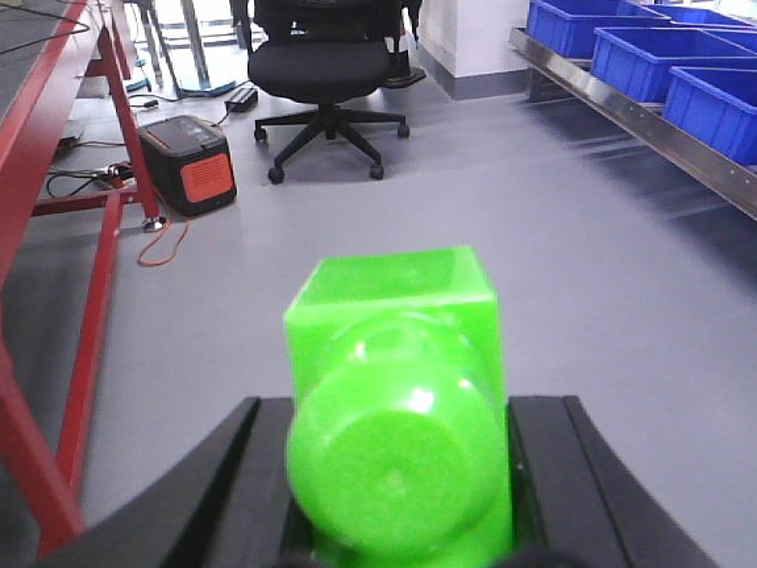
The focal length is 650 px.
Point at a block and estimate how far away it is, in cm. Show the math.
Location: (390, 338)
Edges: (289, 431), (507, 419)
Size in the image = √((507 − 289)² + (431 − 419)²) = 218 px
True size ≈ 2.9 cm
Distance = focal length × true size / size in the image = 650 × 2.9 / 218 = 8.6 cm
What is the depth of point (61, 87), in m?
1.222
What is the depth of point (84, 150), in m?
2.636
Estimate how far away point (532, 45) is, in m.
2.615
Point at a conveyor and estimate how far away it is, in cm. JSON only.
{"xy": [41, 86], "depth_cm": 113.0}
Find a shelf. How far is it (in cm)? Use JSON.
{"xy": [653, 144], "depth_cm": 200.0}
